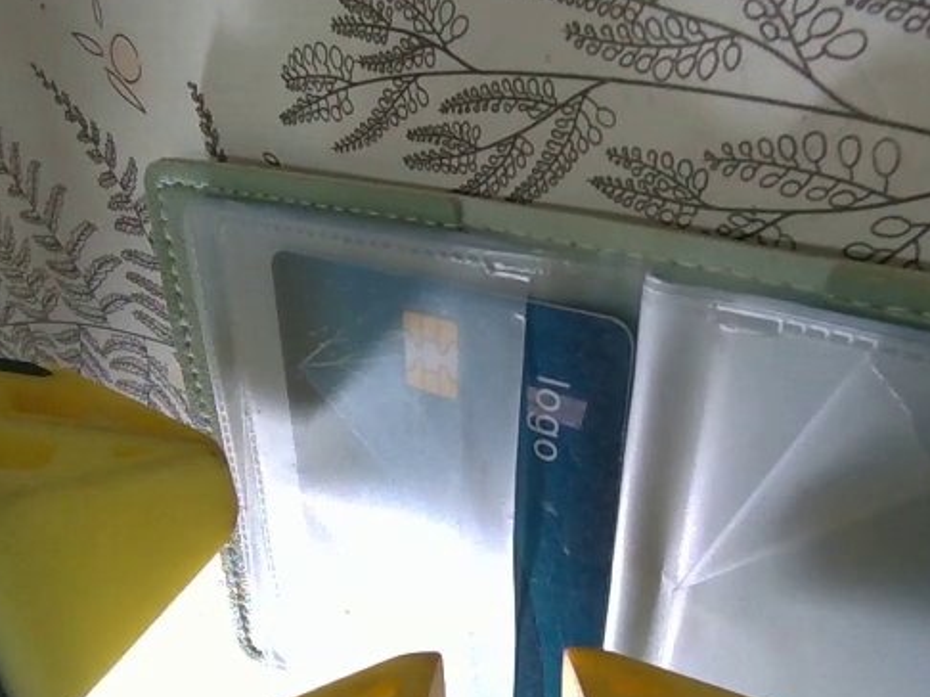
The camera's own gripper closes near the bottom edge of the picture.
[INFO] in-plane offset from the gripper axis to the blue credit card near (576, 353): 0.9 centimetres right and 3.9 centimetres up
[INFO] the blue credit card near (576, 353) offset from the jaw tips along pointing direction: 1.4 centimetres
